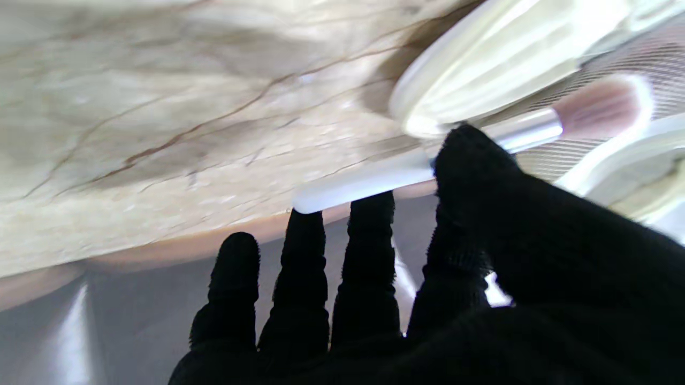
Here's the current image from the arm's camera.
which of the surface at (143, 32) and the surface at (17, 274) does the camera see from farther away The surface at (17, 274).
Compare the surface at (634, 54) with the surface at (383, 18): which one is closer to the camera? The surface at (383, 18).
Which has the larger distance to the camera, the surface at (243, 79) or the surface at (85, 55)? The surface at (243, 79).
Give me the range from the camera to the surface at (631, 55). Approx. 179 mm.
